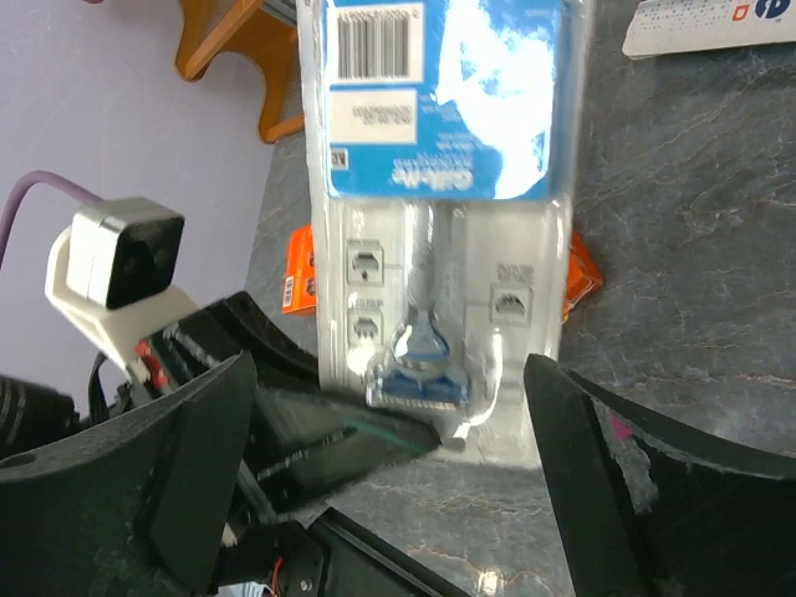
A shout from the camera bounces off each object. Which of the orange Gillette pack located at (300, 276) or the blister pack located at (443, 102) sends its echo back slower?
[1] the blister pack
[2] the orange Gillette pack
[2]

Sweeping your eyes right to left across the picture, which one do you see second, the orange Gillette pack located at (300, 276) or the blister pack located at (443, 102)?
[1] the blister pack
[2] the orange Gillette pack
[2]

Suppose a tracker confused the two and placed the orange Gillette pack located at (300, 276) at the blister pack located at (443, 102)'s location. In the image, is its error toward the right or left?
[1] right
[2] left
[1]

